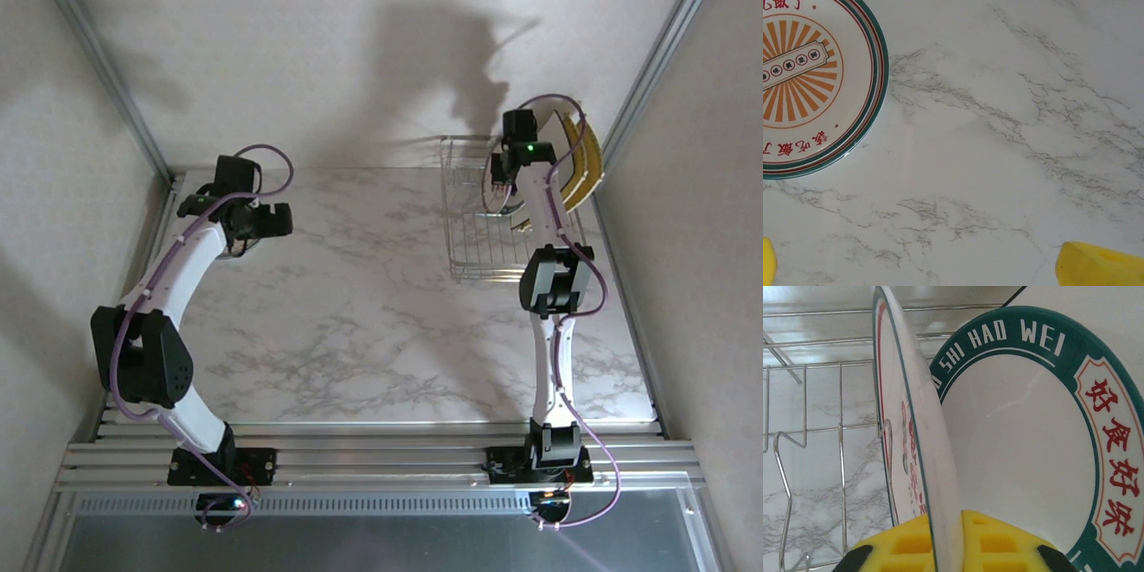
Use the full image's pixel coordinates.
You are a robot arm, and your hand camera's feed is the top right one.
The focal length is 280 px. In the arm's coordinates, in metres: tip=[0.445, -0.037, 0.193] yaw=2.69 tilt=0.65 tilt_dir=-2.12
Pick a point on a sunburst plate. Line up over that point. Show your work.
Sunburst plate: pixel (779, 82)
Spot straight below the gripper: (903, 221)
Offset right in the image ≈ -0.118 m
Offset up in the image ≈ 0.127 m
Image right, in the arm's axes = (cos(yaw), sin(yaw)) = (cos(2.69), sin(2.69)) = (-0.900, 0.436)
Image up, in the arm's axes = (-sin(yaw), cos(yaw)) = (-0.436, -0.900)
Move = offset right × image right + offset up × image up = -0.118 × (-0.900, 0.436) + 0.127 × (-0.436, -0.900) = (0.051, -0.166) m
New position = tip + move = (0.445, -0.037) + (0.051, -0.166) = (0.496, -0.203) m
Length of the move = √(0.051² + (-0.166)²) = 0.174 m
Lined up before the move (within 0.02 m)? 0.174 ≥ 0.02, so no
